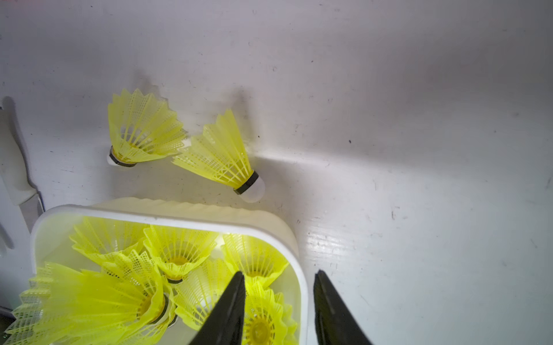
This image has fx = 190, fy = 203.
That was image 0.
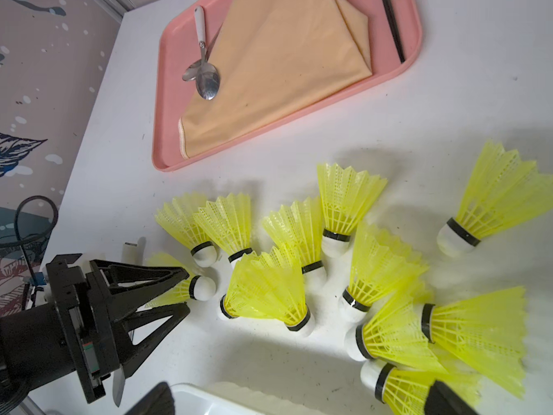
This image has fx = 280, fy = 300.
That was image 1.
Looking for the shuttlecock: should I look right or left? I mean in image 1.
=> right
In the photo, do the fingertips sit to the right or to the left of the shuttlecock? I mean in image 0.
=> right
